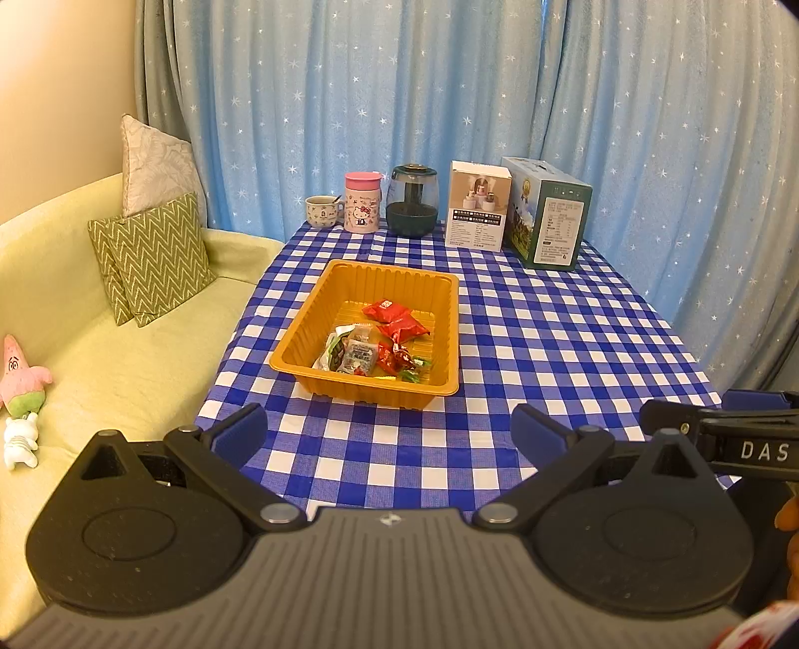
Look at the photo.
[request] If the camera pans left, does the green box @ (548, 206) leave the frame earlier or later than whatever is at the centre right now?
(A) later
(B) earlier
[reply] B
[request] Is the claim 'the green box @ (548, 206) is not on the left side of the photo' correct?
(A) yes
(B) no
[reply] A
